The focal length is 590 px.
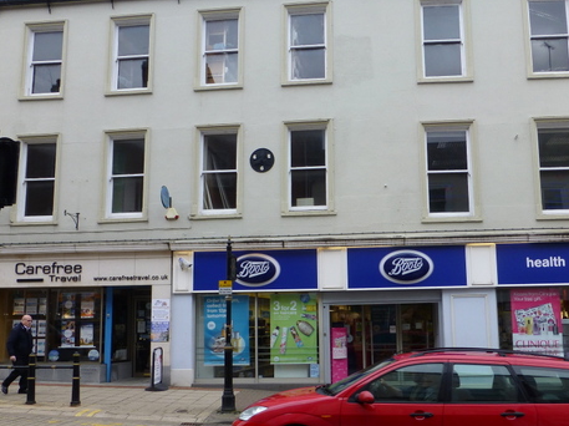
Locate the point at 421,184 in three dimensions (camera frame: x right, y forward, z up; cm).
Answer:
(329, 1397, 67)

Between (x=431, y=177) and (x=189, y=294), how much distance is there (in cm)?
651

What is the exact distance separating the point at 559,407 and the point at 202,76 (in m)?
12.0

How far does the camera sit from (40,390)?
13.4 meters

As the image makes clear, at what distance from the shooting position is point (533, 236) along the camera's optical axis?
43.4 feet

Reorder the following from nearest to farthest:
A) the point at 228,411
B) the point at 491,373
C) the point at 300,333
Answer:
the point at 491,373 → the point at 228,411 → the point at 300,333

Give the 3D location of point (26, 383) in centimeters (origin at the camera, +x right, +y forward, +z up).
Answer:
(-567, 1296, -375)

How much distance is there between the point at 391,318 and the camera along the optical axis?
1406cm

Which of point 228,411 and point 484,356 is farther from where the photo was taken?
point 228,411

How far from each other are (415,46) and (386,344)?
741cm

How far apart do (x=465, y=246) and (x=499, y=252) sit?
0.81 m

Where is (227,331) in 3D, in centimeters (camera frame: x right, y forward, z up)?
(-113, 1156, -236)

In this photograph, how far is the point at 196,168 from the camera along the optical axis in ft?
48.6

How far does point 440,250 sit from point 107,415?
313 inches

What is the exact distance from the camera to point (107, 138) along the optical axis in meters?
15.4

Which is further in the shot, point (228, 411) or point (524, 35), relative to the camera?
point (524, 35)

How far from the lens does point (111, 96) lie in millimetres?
15556

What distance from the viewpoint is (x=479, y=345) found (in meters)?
13.0

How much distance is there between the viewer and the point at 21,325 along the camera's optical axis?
513 inches

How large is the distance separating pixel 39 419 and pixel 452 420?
7.51 m

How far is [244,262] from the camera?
1400 cm

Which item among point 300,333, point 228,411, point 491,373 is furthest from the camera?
point 300,333

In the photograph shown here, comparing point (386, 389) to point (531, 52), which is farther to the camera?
point (531, 52)
